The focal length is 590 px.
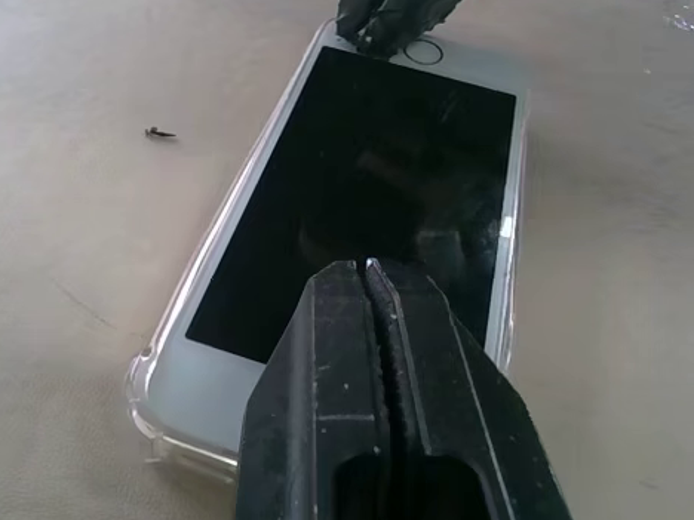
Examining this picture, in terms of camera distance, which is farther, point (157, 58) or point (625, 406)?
point (157, 58)

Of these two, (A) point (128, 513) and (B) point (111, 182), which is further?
(B) point (111, 182)

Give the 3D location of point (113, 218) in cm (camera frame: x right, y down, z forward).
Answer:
(-5.1, -0.9, 12.3)

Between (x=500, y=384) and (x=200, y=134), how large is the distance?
104 millimetres

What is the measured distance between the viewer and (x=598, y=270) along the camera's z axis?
13.5 cm

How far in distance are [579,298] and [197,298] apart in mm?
81

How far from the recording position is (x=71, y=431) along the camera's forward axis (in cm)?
9.6

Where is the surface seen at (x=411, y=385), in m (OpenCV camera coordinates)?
(0.007, 0.014, 0.063)

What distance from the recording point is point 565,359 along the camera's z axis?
118 millimetres

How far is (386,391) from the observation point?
0.065 meters

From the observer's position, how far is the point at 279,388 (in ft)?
0.214

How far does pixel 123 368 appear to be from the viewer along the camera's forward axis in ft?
0.340

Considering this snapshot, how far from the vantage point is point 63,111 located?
141 mm

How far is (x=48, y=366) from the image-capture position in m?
0.102

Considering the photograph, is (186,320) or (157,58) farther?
(157,58)

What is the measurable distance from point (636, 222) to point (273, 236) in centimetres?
9.2

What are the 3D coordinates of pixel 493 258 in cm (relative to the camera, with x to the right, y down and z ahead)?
(2.9, 0.0, 11.9)

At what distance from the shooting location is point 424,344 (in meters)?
0.068

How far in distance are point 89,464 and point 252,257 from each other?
4.5 centimetres
